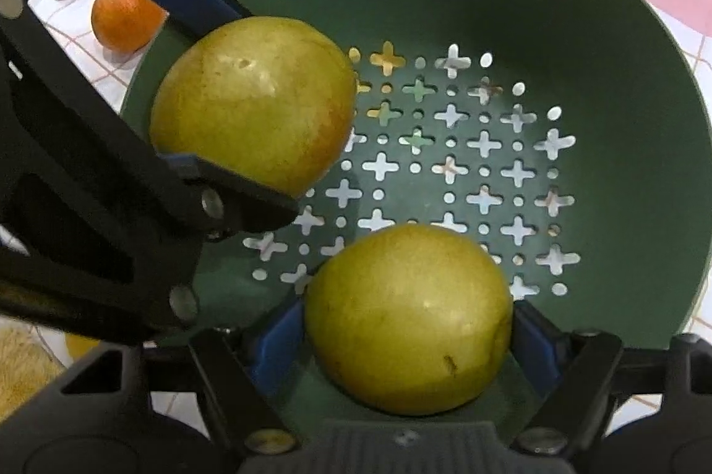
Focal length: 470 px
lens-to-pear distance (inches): 4.5
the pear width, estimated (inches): 2.3
